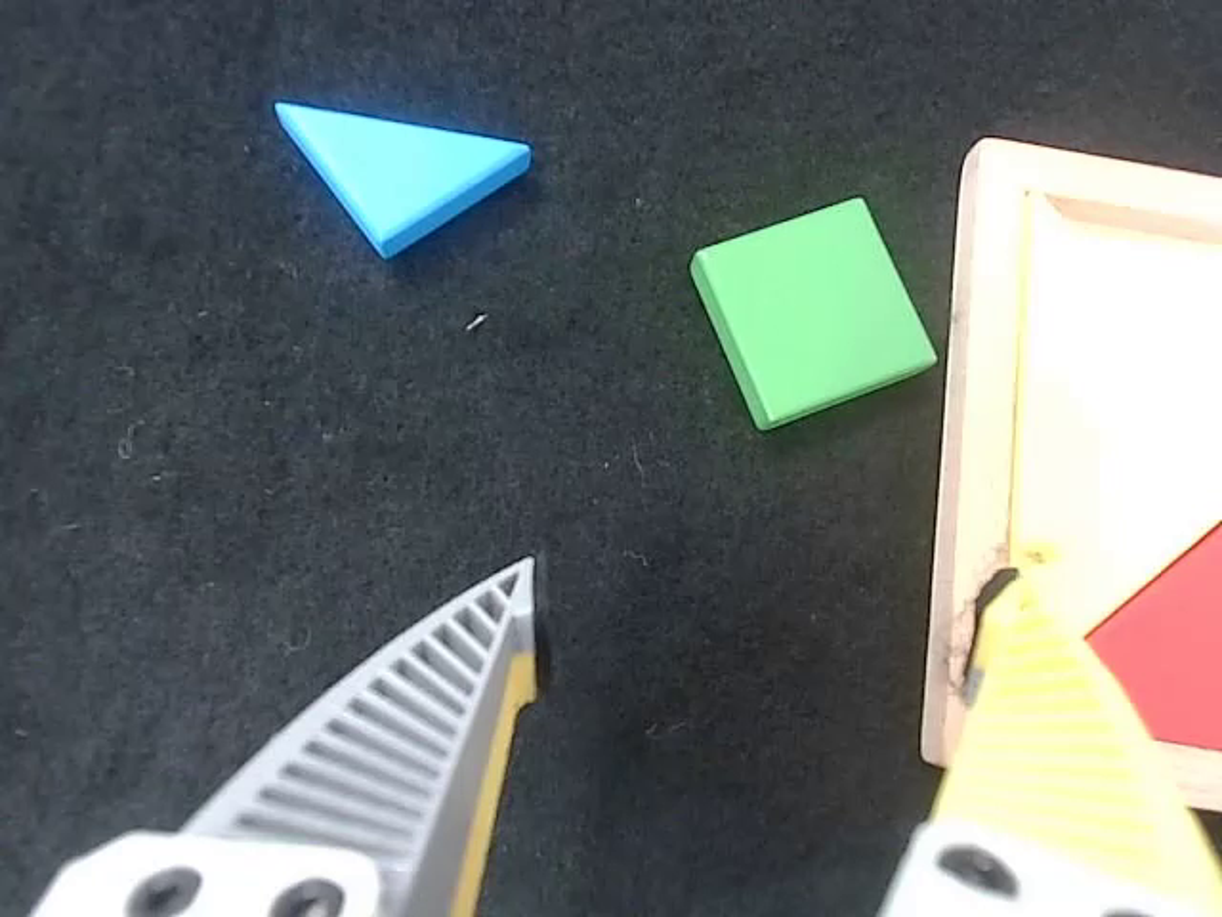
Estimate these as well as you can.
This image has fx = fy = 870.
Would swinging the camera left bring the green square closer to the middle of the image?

no

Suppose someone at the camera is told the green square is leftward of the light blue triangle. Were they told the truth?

no

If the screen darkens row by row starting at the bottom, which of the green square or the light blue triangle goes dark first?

the green square

